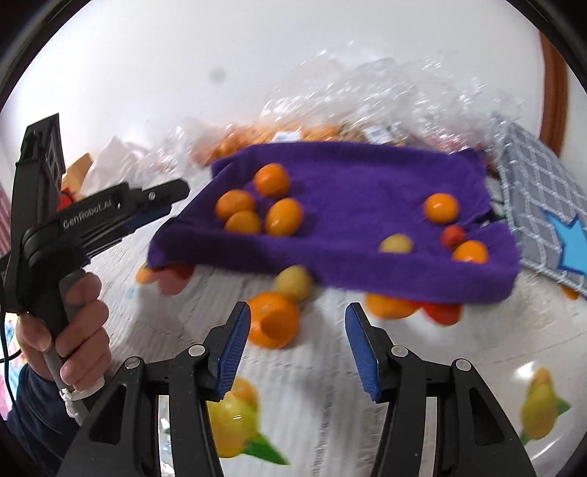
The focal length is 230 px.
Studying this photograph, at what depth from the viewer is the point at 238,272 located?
0.660ft

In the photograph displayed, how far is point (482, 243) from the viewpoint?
0.534ft

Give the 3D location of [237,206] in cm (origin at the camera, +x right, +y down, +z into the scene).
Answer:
(-6.2, -4.5, 22.5)

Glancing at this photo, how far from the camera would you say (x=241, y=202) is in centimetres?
22.7

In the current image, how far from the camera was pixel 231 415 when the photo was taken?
113 mm

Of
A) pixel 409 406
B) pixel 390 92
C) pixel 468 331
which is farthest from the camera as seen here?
pixel 390 92

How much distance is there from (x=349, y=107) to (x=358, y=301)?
0.343 m

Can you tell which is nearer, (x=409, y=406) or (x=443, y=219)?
(x=409, y=406)

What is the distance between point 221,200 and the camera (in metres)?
0.230

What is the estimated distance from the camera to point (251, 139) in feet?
1.305

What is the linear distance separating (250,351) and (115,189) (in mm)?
139

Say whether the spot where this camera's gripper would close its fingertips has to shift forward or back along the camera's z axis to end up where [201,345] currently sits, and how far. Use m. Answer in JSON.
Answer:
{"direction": "back", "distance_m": 0.055}

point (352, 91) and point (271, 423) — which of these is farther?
point (352, 91)

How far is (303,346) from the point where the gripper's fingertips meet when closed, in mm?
35

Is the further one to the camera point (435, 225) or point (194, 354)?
point (435, 225)

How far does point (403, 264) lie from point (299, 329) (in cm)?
8.6

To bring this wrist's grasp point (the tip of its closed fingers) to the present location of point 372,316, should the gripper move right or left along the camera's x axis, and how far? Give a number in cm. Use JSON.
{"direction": "right", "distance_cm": 5.4}

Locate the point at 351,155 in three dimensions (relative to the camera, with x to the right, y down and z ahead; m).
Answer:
(0.075, -0.132, 0.292)

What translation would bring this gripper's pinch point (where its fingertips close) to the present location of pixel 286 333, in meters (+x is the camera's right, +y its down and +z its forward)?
(-0.008, 0.016, 0.006)

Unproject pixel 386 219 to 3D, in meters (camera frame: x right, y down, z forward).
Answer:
(0.089, -0.030, 0.213)

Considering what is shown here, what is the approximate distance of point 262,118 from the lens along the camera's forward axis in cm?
37.9

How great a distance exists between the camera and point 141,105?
1.423 feet

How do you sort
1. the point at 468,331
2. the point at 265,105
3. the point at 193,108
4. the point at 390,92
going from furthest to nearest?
the point at 193,108
the point at 265,105
the point at 390,92
the point at 468,331

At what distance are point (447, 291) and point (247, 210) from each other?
0.656ft

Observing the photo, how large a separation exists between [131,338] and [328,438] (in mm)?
189

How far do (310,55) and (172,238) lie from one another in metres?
0.421

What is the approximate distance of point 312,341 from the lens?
0.489ft
